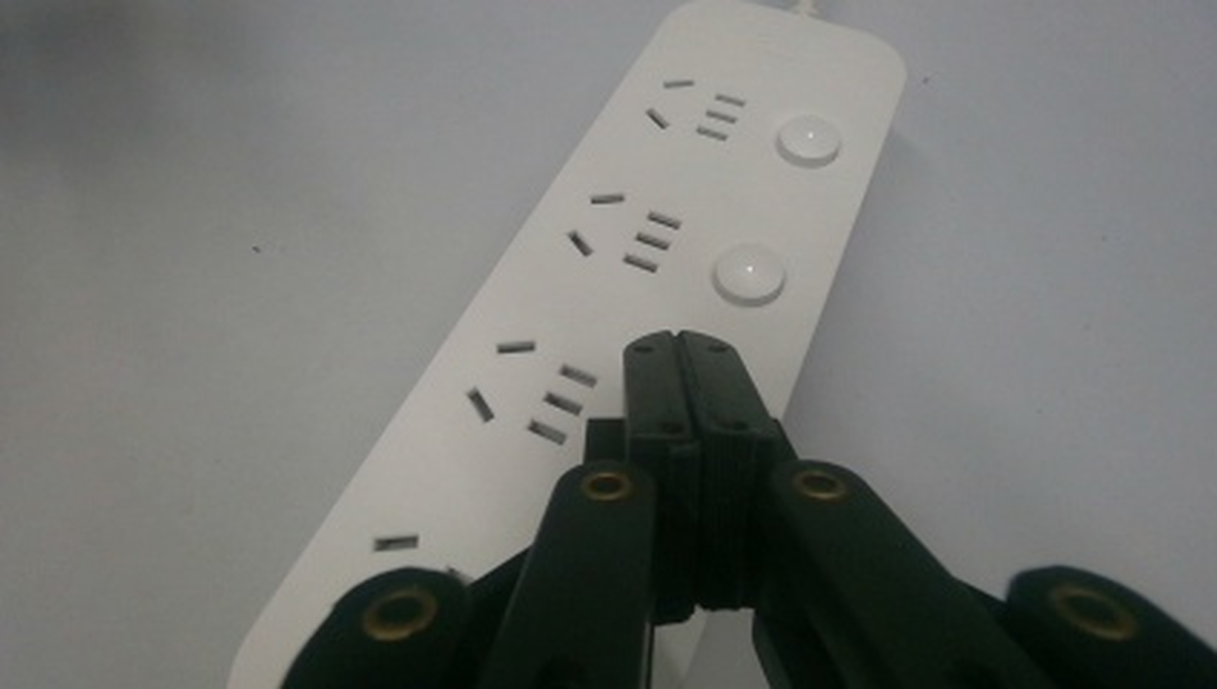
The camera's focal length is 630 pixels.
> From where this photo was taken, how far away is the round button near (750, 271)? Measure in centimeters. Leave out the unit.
13.2
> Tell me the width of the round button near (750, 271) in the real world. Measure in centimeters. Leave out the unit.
1.5
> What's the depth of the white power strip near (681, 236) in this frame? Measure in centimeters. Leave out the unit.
13.9
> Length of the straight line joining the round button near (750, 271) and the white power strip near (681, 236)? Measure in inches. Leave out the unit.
0.7
